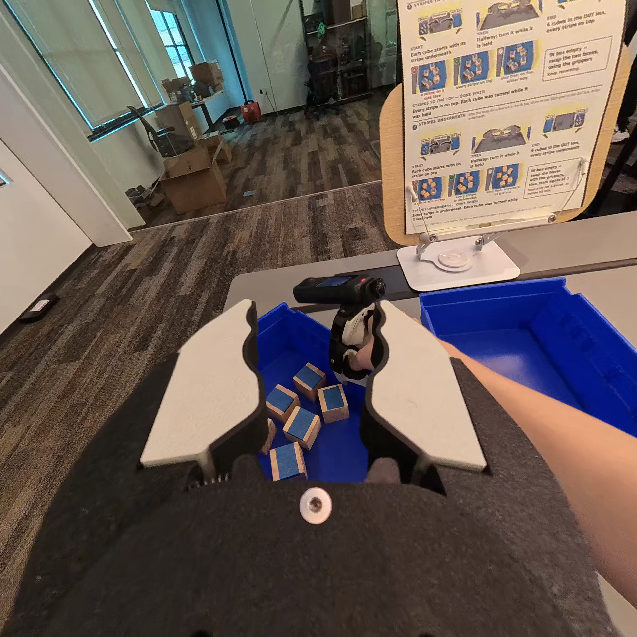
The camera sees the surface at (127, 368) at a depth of 157.2 centimeters.
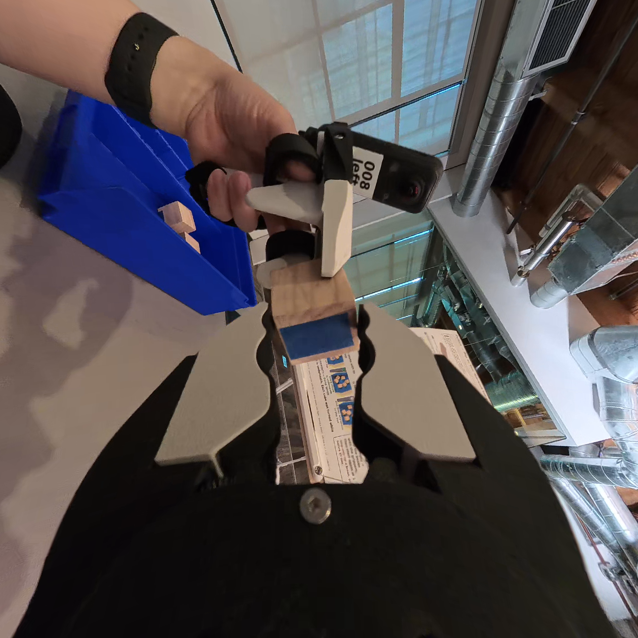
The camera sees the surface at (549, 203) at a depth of 289.1 centimeters.
